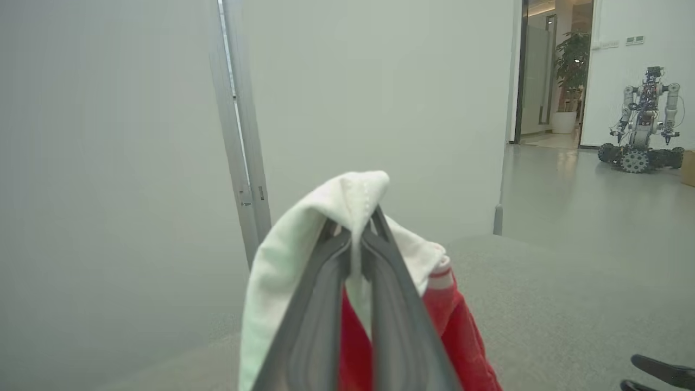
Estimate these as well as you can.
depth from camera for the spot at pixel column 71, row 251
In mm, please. 464 mm
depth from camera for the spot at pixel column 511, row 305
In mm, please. 383 mm
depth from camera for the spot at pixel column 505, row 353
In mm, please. 306 mm
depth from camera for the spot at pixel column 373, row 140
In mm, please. 763 mm
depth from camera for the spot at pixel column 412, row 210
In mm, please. 895 mm
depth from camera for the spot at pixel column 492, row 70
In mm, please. 935 mm
